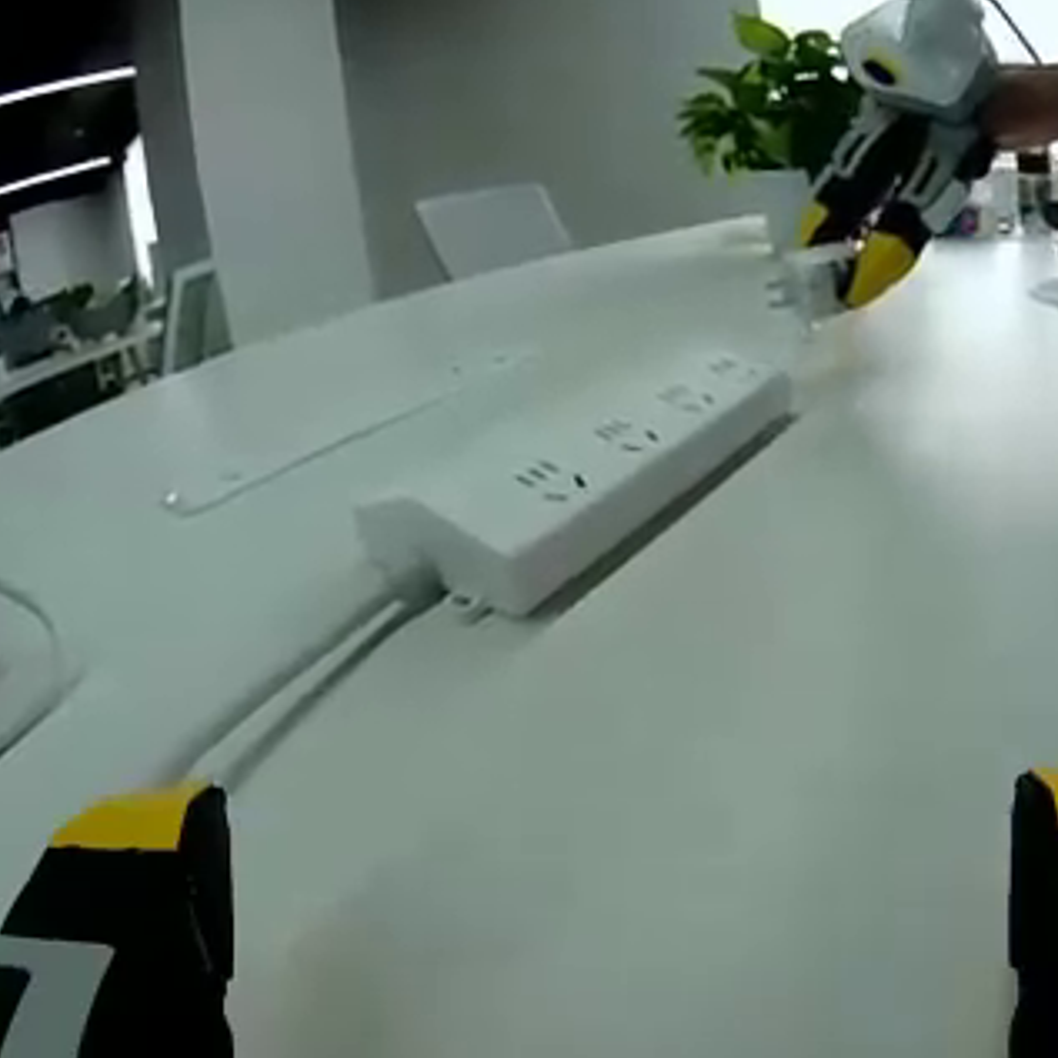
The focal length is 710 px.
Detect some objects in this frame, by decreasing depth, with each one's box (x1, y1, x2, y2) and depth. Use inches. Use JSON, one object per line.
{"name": "white office chair", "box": [160, 260, 230, 374], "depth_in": 61.7}
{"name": "white office chair", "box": [417, 184, 574, 280], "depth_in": 56.8}
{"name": "green potted plant", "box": [678, 13, 858, 247], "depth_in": 33.8}
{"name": "white power strip", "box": [357, 354, 791, 614], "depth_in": 9.0}

